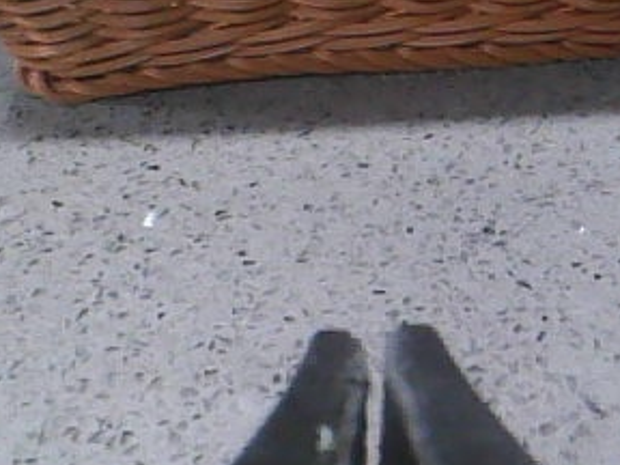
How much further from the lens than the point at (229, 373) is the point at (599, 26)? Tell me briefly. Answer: 2.3 inches farther.
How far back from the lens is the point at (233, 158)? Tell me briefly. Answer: 9.2 inches from the camera.
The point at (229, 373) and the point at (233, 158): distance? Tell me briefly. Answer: approx 2.5 inches
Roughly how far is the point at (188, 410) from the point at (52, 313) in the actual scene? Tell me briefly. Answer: Just about 1.4 inches.
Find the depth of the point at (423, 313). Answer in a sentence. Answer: That's 7.6 inches.
